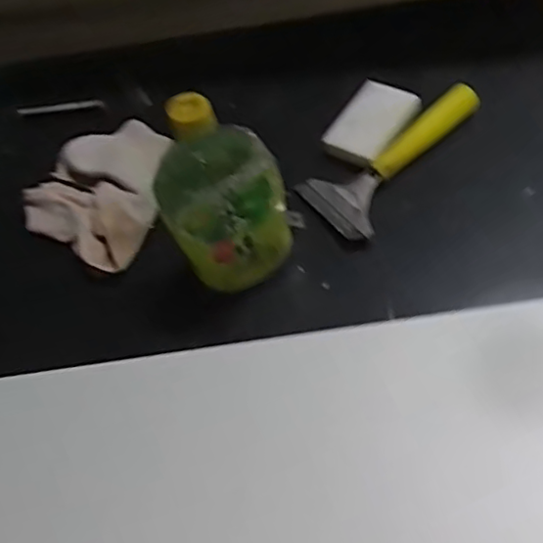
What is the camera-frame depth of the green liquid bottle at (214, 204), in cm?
52.3
